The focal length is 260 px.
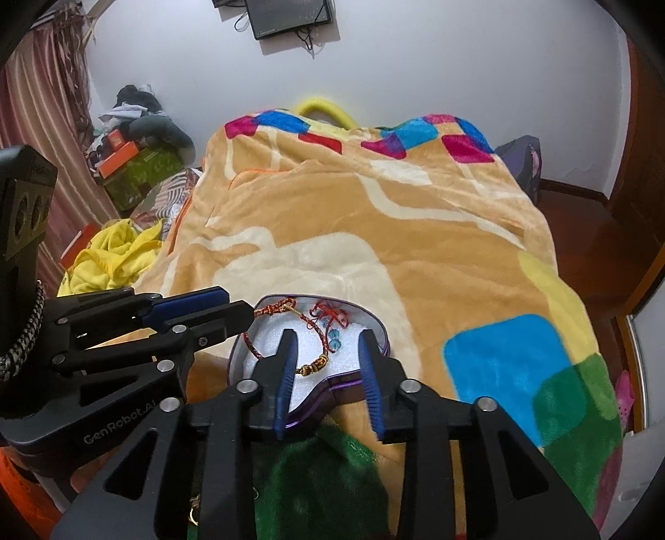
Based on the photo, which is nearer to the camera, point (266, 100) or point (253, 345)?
point (253, 345)

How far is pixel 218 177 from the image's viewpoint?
1.756ft

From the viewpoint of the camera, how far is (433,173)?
1.570 feet

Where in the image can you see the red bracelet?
(254,349)

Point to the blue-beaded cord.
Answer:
[335, 328]

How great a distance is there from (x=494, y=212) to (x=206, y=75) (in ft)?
5.32

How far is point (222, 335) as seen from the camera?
0.12m

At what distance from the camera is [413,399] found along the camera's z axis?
0.235ft

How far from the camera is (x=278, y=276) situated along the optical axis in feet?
0.81

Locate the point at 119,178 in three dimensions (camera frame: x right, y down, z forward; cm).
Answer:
(-129.4, -60.9, 115.3)

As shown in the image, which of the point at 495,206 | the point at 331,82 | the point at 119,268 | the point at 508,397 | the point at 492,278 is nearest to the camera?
the point at 508,397

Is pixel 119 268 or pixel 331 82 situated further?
pixel 331 82

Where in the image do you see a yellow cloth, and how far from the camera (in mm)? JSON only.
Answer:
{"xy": [112, 258], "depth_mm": 484}

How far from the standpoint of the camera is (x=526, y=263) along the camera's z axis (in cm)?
19.0

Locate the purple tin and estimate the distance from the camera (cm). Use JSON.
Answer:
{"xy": [345, 384], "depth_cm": 13.3}

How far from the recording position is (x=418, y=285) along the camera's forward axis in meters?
0.20

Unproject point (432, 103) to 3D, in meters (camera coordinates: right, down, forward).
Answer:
(0.561, -0.887, 1.027)

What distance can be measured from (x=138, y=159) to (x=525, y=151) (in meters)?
2.15

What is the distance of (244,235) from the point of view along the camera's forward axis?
28.8 cm

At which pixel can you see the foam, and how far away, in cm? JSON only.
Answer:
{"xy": [270, 332], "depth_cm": 17.3}

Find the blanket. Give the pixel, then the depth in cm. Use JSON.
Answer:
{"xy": [416, 233], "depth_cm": 24.1}

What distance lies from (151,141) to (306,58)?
1075 mm

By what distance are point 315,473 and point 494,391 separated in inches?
4.79
